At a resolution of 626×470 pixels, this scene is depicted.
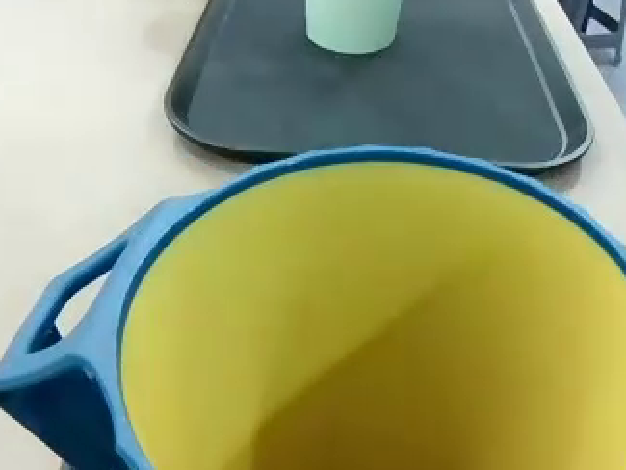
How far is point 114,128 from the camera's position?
1.370 ft

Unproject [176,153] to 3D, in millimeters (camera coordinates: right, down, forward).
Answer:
(-80, -47, 398)

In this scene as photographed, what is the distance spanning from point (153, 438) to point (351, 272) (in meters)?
0.051

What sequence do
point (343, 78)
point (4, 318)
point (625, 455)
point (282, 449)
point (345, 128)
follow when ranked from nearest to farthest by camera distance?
point (625, 455) < point (282, 449) < point (4, 318) < point (345, 128) < point (343, 78)

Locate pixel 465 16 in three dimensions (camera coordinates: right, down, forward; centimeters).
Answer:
(12.3, -18.0, 54.3)

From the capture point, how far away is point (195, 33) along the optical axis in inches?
18.73

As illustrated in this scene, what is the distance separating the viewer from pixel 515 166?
377 mm

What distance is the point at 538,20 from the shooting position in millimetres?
525

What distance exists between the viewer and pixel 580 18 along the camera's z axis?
7.592 ft

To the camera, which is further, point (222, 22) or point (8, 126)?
point (222, 22)

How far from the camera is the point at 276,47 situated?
1.611ft

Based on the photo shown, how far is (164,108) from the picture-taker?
0.402 meters

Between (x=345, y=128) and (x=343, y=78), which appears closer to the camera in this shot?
(x=345, y=128)

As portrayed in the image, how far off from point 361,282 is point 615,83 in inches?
97.61

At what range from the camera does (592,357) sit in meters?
0.109

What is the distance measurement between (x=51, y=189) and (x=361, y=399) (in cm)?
27.8

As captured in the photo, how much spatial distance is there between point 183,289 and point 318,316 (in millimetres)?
34

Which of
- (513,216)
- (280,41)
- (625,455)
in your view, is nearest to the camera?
(625,455)

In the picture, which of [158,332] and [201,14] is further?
[201,14]

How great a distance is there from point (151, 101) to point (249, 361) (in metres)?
0.339

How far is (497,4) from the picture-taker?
0.567 m

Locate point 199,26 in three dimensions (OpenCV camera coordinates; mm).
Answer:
(-84, -150, 486)
